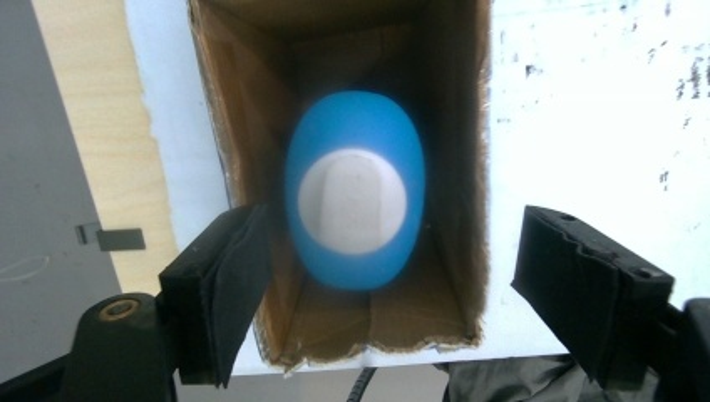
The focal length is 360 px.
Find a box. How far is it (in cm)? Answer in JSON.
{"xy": [288, 51], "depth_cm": 25.6}
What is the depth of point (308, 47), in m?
0.275
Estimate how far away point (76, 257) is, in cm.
107.3
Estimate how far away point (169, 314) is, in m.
0.067
